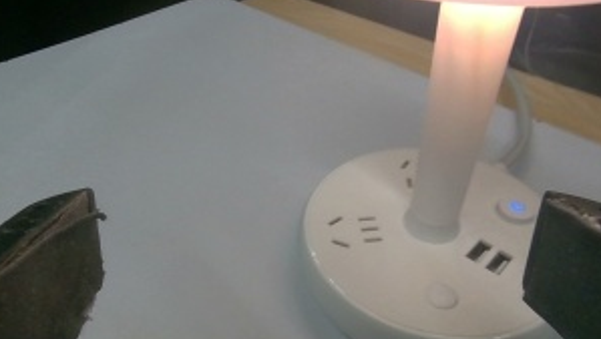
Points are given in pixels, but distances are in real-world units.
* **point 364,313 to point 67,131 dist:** 26.3 cm
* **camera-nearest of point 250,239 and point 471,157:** point 471,157
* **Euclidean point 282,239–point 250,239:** 1.7 cm
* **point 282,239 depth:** 23.4 cm
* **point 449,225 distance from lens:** 18.9 cm
